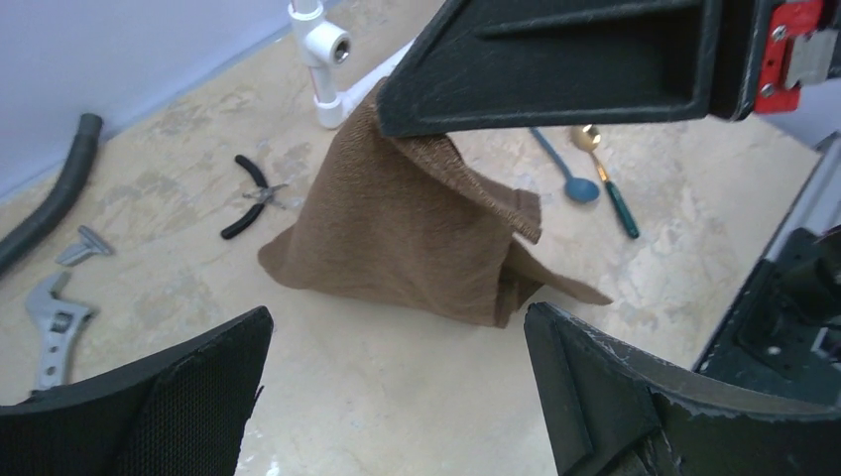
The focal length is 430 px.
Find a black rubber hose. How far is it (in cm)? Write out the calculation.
Pixel: (22, 240)
Edge pixels: (5, 272), (102, 121)
Apparent span = √((102 − 5)² + (272 − 121)²) = 179 px
Physical span ≈ 20.3 cm
Distance = focal length × physical span ÷ apparent span = 430 × 20.3 ÷ 179 = 48.8 cm
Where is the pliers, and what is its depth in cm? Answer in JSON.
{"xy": [264, 195], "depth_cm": 51.0}
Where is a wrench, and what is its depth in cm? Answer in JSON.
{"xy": [60, 316], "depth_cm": 42.7}
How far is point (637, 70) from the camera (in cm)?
10.2
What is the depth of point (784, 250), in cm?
51.9
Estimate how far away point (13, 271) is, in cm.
45.5
